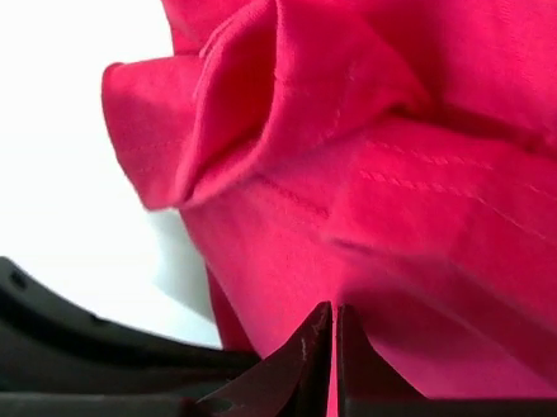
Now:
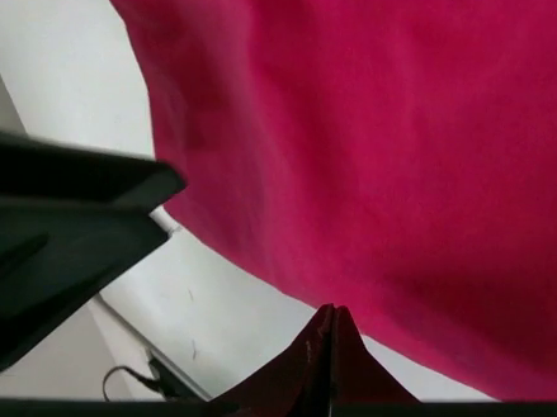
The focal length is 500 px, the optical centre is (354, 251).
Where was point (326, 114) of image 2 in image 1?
out of view
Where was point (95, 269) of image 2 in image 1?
moved
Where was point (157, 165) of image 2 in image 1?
moved
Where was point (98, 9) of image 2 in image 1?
out of view
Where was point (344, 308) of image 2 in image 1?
on the gripper
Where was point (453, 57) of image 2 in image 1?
out of view
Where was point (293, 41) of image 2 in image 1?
out of view
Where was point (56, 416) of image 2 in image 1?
on the gripper
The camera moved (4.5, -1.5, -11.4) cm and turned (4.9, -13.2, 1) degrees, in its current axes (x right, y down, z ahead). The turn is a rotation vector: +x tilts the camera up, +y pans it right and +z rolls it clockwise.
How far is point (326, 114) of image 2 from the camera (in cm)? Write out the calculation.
Same point in image 1: out of view, so can't triangulate
Depth by eye ≈ 17.6 cm
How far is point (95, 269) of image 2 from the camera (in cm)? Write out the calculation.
Same point in image 1: it moved, so can't triangulate
Depth by eye ≈ 16.1 cm
